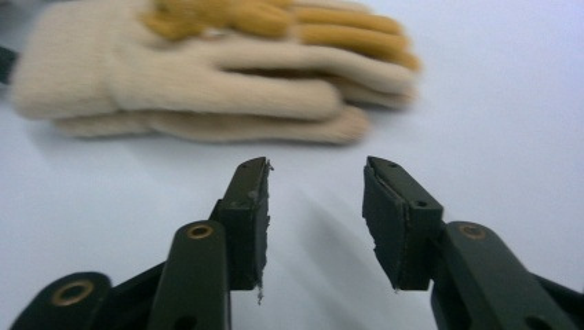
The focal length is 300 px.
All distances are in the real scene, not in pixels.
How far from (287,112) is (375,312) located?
95mm

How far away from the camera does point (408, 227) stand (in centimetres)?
7.1

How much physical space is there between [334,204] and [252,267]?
0.235 ft

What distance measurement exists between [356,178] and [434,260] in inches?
3.01

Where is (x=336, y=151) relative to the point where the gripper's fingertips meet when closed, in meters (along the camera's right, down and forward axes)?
(0.014, -0.013, 0.042)

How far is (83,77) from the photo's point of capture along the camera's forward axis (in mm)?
141

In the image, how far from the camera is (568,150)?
15.8 cm

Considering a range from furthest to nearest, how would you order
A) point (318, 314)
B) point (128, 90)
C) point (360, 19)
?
point (360, 19), point (128, 90), point (318, 314)

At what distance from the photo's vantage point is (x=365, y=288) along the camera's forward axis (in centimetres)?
12.0

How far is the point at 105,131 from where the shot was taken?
0.515ft

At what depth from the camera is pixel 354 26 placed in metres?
0.165

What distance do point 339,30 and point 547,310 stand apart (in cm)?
14.4

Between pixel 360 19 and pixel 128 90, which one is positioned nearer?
pixel 128 90

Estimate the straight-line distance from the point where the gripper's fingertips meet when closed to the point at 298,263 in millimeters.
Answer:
38

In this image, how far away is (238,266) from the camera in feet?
0.244

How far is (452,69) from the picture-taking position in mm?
191

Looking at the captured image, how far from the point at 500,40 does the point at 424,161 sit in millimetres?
126

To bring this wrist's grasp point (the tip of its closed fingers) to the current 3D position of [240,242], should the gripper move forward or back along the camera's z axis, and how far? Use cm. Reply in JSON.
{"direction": "back", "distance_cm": 3.9}

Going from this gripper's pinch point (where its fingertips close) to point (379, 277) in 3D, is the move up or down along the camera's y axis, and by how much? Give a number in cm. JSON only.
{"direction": "down", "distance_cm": 3.9}

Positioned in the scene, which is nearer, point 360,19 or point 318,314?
point 318,314

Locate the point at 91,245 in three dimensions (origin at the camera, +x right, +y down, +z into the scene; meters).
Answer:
(-0.088, 0.036, 0.131)

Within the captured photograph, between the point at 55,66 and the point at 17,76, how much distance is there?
2.0cm

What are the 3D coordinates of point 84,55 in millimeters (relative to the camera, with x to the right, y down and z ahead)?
(-103, -54, 148)

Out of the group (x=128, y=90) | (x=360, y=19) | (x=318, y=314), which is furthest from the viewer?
(x=360, y=19)

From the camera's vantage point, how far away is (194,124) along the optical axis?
0.154 meters

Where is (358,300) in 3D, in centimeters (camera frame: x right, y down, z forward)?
(2.6, 5.4, 11.7)
